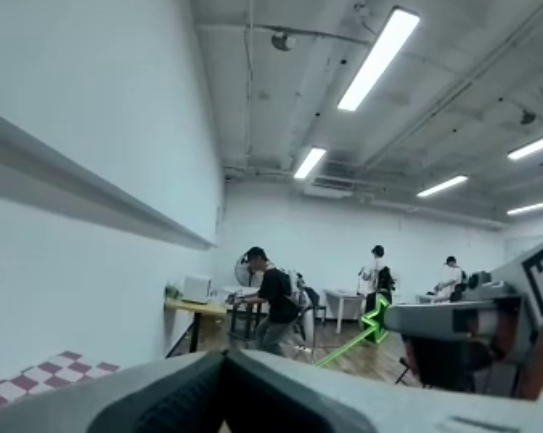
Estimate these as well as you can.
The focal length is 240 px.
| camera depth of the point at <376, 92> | 114.7 in. |
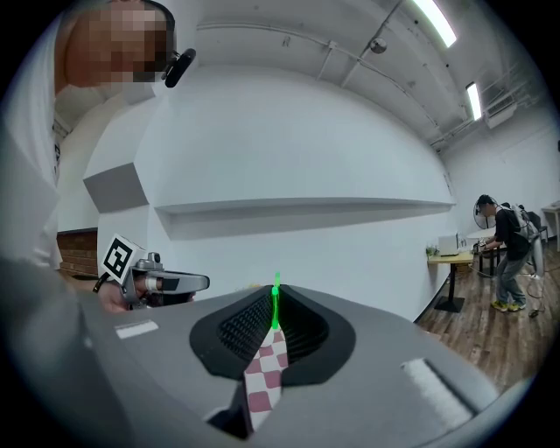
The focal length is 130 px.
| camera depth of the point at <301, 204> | 31.7 in. |
